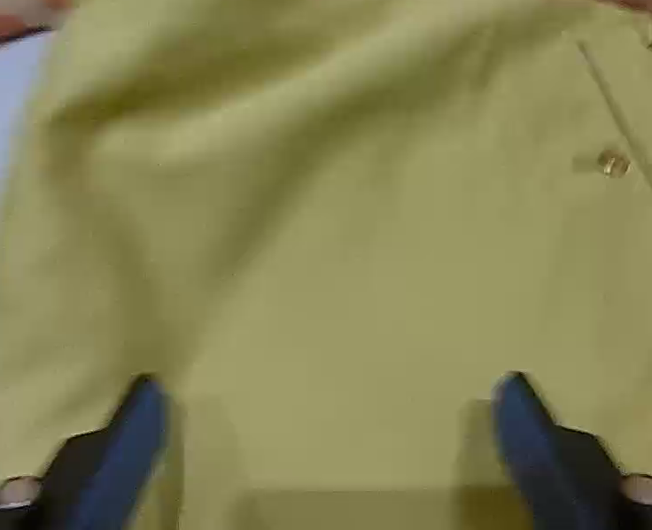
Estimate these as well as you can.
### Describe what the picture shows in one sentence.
A yellow-green piece of fabric with a small shiny button fills most of the view, with two blue-and-black gripper fingers at the bottom.

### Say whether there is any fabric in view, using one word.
Yes

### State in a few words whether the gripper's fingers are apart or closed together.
Apart, open

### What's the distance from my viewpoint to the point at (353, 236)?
0.150 m, roughly.

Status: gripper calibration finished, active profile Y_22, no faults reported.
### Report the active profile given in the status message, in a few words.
Y_22

